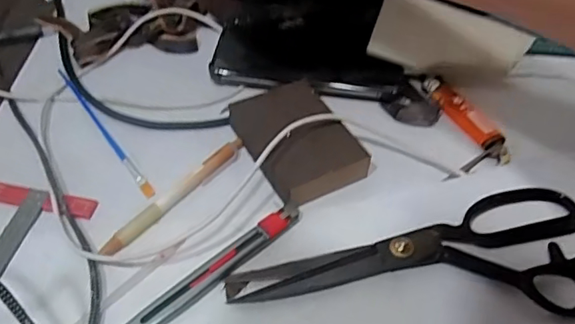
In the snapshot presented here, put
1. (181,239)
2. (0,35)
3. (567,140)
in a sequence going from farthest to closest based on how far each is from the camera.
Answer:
(0,35), (567,140), (181,239)

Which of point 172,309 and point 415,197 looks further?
point 415,197

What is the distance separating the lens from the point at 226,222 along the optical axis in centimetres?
37.7

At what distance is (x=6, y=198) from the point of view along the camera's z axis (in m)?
0.384

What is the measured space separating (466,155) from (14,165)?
345mm

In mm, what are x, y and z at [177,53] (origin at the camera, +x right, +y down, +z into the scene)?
(-101, -100, 495)

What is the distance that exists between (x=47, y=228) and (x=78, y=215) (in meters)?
0.021

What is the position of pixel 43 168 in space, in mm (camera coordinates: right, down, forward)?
(-181, 5, 400)

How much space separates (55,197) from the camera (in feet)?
1.243

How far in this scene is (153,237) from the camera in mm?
366

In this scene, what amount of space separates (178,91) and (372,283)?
238 mm

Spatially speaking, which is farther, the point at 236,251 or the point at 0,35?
the point at 0,35

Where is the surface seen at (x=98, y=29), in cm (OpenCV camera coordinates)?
(-17.2, -12.0, 49.4)

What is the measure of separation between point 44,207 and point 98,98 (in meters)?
0.114

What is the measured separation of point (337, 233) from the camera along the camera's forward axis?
1.191 feet

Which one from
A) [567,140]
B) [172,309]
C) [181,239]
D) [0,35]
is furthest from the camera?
[0,35]

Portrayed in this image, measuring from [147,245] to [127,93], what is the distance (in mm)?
155

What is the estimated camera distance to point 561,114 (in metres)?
0.460

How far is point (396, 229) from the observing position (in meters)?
0.363

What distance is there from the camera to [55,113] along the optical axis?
0.445 meters

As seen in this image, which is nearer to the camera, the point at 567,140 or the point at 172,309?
the point at 172,309

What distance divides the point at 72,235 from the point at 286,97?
0.591 ft

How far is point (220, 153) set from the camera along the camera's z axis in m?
0.407
